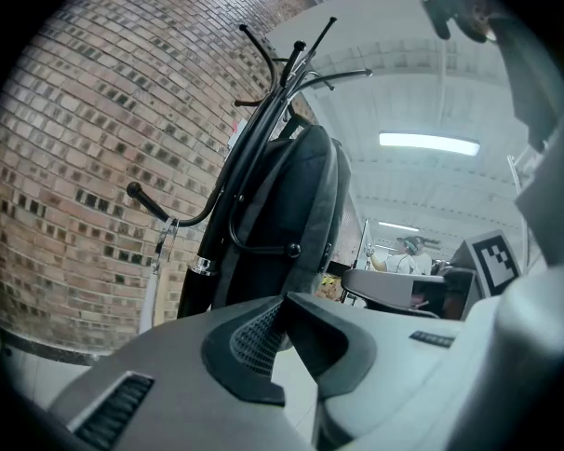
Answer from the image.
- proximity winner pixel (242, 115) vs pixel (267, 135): pixel (267, 135)
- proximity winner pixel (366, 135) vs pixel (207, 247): pixel (207, 247)
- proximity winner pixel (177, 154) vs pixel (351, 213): pixel (177, 154)
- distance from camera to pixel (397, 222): 3124 mm
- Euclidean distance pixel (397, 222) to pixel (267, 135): 4249 mm
